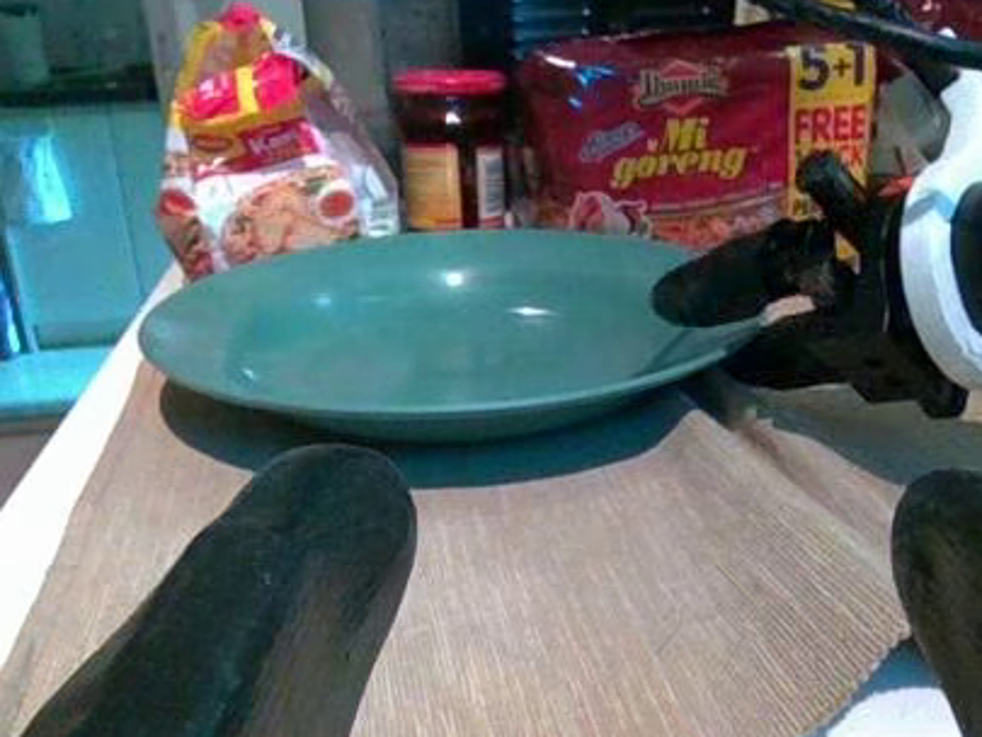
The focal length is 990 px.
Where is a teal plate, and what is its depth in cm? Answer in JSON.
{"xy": [457, 335], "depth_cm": 42.0}
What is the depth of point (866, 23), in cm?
23.8
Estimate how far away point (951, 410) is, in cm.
27.4
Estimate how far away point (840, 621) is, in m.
0.21
